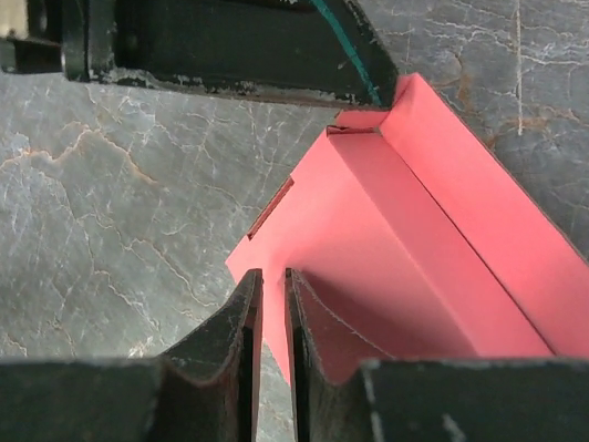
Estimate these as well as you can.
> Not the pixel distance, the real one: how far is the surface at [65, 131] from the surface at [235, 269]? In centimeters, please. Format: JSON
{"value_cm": 19.4}
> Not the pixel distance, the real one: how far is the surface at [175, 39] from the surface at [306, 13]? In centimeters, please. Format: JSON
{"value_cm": 3.3}
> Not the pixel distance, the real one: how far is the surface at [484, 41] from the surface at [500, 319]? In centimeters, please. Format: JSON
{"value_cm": 10.8}
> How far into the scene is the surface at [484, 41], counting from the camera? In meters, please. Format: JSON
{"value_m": 0.166}
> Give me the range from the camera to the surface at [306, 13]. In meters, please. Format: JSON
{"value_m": 0.107}
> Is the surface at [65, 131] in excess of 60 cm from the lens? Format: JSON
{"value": false}
